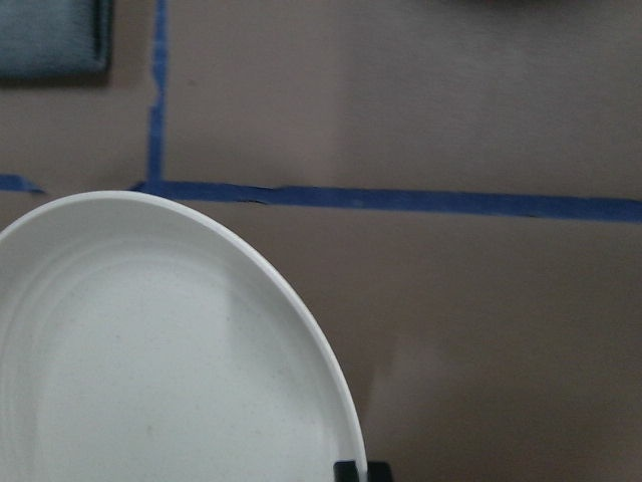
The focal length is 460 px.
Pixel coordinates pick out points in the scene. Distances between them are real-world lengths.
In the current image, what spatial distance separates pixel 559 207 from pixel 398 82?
0.304ft

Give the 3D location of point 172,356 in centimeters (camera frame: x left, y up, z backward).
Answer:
(6.3, -4.9, -19.3)

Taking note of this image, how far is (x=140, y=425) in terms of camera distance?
0.658ft

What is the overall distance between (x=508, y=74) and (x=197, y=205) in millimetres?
165

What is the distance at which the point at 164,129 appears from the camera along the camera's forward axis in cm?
25.2

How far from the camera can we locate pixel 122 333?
0.20 m

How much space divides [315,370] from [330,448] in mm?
30

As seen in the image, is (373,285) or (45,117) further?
(45,117)

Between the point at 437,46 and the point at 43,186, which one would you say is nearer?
the point at 437,46

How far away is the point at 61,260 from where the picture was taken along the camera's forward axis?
19.7 cm

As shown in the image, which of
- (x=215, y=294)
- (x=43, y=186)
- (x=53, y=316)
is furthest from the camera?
(x=43, y=186)

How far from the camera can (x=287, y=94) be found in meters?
0.24

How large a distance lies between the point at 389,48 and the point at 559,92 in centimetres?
7.9

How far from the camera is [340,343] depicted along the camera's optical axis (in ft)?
0.75

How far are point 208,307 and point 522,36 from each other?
182 millimetres

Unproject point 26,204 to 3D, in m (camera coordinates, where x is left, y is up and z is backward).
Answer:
(0.174, 0.021, -0.273)

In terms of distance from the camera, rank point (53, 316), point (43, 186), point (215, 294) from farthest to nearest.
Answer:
1. point (43, 186)
2. point (53, 316)
3. point (215, 294)

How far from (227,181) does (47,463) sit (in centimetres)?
16.0

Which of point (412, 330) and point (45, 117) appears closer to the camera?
point (412, 330)

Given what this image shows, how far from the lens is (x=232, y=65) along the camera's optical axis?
0.798 ft

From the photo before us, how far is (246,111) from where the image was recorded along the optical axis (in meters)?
0.24

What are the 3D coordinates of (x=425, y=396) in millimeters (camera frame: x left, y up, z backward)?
(-48, -73, -217)

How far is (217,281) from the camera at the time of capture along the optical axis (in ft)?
0.60
